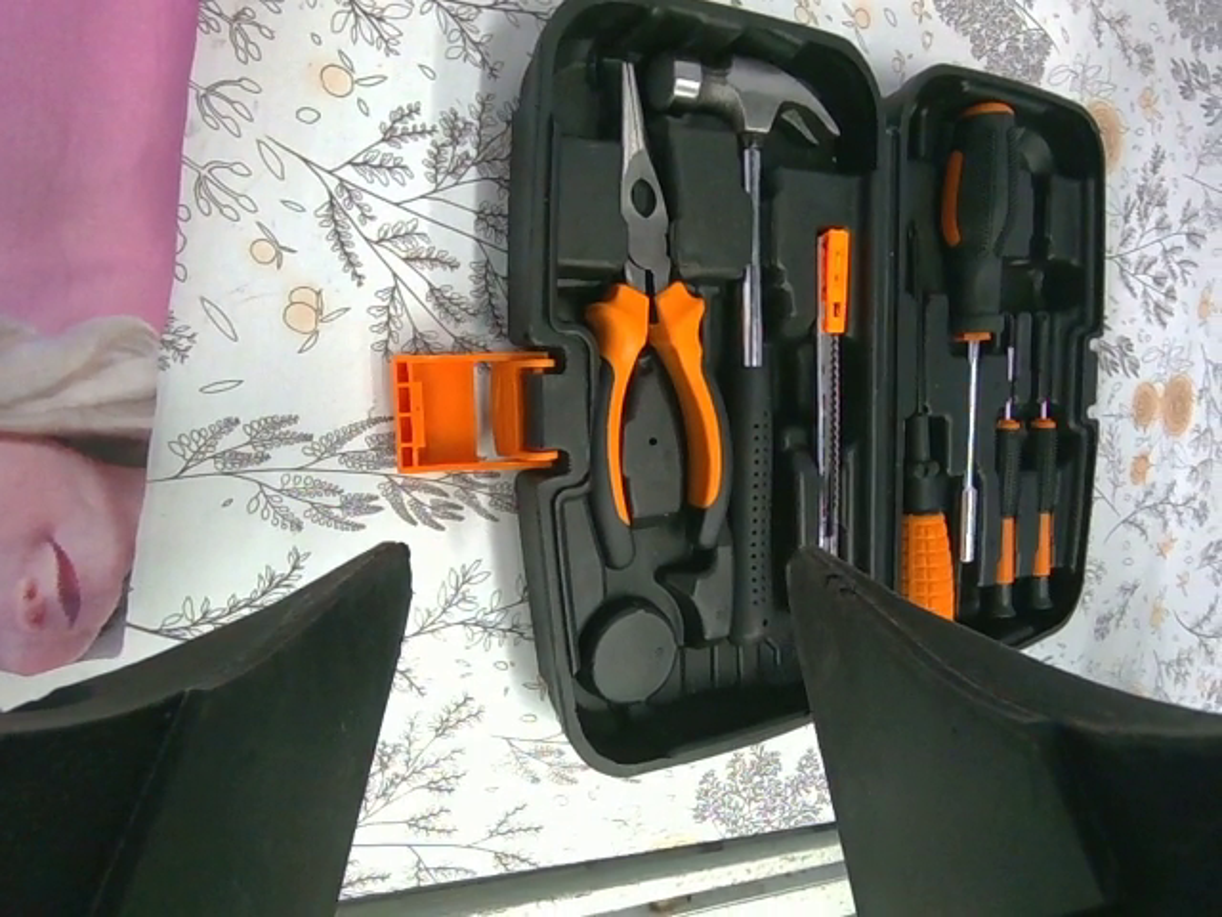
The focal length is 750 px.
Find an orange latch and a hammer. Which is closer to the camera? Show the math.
Orange latch: at (440, 409), depth ≈ 23.0 cm
Hammer: at (749, 94), depth ≈ 25.5 cm
Comparison: 23.0 < 25.5
Closer: orange latch
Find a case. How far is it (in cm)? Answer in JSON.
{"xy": [652, 686], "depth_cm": 26.7}
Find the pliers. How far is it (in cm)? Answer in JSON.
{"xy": [652, 310], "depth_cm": 24.8}
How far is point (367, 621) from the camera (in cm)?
12.4
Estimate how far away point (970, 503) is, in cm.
33.6
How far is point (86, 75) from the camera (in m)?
0.158
